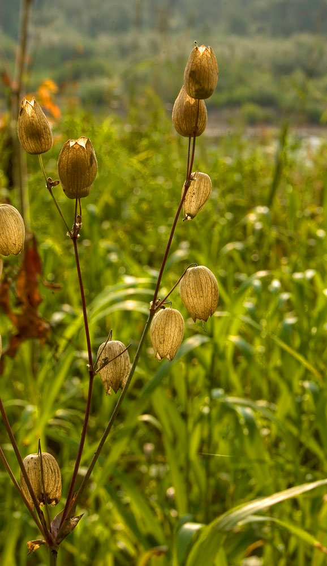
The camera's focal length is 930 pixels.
What's the camera depth reading for the reddish-brown stem seen at (89,390)? -> Approximately 25.4 centimeters.
Before I do anything, I need to know how wide the drooping seed pod seen at (77,167) is. -> Around 1.0 centimeters across.
Find the depth of the drooping seed pod seen at (77,167). -> About 23.7 centimeters.
Along its longest axis, how long is the drooping seed pod seen at (77,167)? -> 1.6 centimeters or so.
